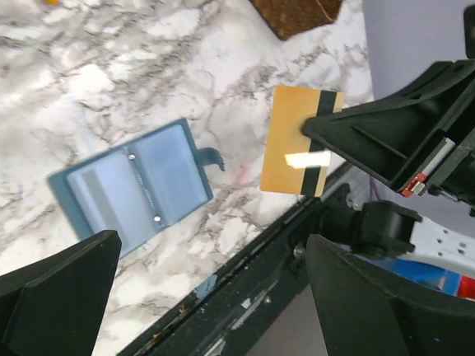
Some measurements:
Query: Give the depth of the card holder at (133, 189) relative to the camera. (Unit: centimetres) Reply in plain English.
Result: Measured from the camera, the card holder at (133, 189) is 32.3 cm away.
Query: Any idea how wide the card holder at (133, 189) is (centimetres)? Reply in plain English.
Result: The card holder at (133, 189) has a width of 10.0 cm.
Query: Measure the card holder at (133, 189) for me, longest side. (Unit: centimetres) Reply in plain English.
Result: In real life, the card holder at (133, 189) is about 17.4 cm long.
